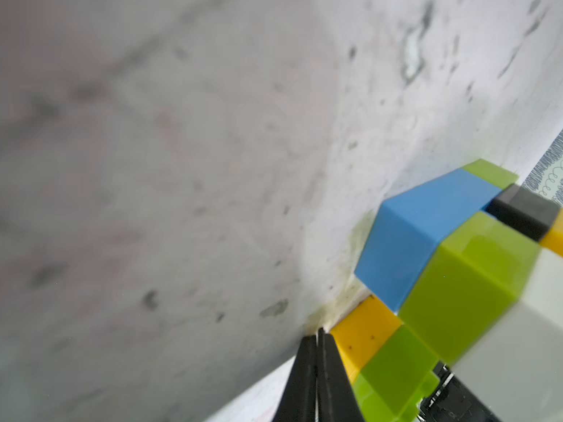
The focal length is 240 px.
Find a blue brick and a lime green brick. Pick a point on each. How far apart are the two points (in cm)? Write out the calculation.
Blue brick: at (419, 216), depth ≈ 7.4 cm
Lime green brick: at (475, 275), depth ≈ 6.0 cm
Offset in the image plane ≈ 1.6 cm
Depth offset = 7.4 - 6.0 = 1.4 cm
Total distance = √(offset in the image plane² + depth offset²) = √(1.6² + 1.4²) = 2.1 cm
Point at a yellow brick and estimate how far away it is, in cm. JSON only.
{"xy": [363, 331], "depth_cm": 11.3}
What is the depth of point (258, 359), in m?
0.075
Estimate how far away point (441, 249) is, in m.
0.065
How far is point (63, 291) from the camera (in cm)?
2.8
